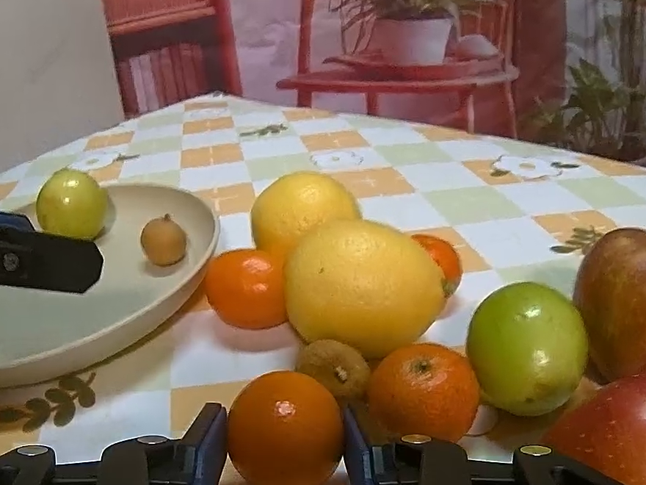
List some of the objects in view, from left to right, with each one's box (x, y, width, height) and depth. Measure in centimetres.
- green lime: [35, 168, 74, 72], 31.7 cm
- small brown fruit: [140, 215, 47, 52], 29.2 cm
- yellow lemon: [250, 172, 111, 85], 25.6 cm
- yellow lemon: [285, 220, 161, 139], 19.7 cm
- small brown fruit: [296, 340, 75, 64], 18.8 cm
- green apple: [466, 282, 122, 135], 16.8 cm

